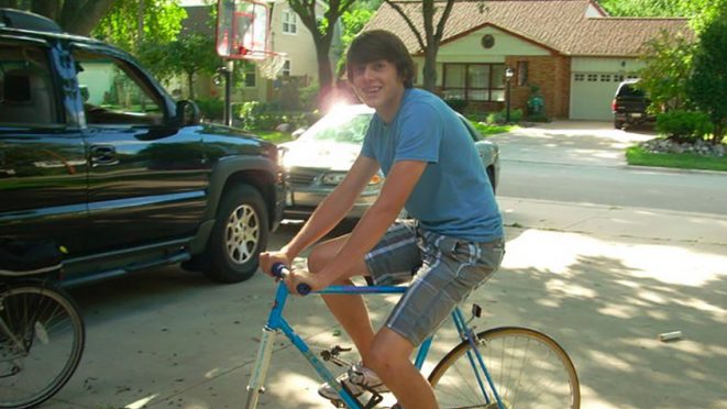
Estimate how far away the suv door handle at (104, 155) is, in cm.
684.0
